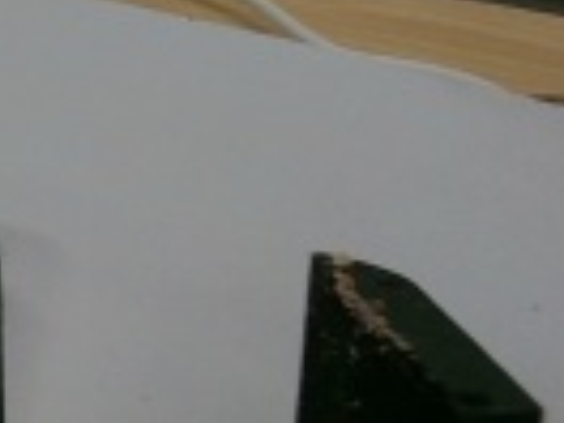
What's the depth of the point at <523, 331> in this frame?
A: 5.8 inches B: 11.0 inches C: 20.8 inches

B

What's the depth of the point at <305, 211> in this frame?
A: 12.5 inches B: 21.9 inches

A

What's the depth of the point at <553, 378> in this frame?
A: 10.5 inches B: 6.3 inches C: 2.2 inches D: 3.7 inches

A

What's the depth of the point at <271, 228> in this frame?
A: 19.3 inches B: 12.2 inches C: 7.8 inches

B

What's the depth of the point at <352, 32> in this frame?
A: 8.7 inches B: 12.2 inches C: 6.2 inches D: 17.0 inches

D

